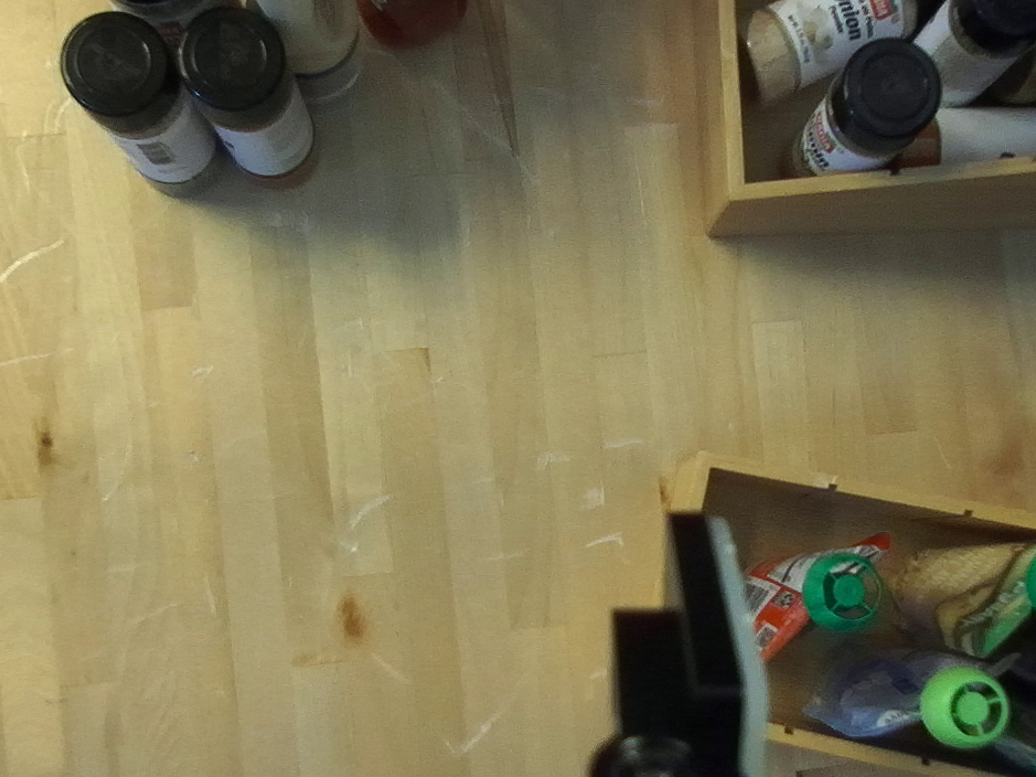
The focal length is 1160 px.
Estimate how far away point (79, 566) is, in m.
0.579
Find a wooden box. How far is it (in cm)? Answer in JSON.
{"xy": [953, 198], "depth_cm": 56.3}
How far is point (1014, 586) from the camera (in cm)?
49.5
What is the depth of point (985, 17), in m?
0.502
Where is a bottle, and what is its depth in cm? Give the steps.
Position in the image: (115, 70)
Edges: (100, 126), (180, 84)
Size in the image = √((180 - 100)² + (126 - 84)²) = 90 px
Physical size ≈ 3.7 cm
Distance from the camera = focal length × physical size / size in the image = 1160 × 3.7 / 90 = 47.7 cm
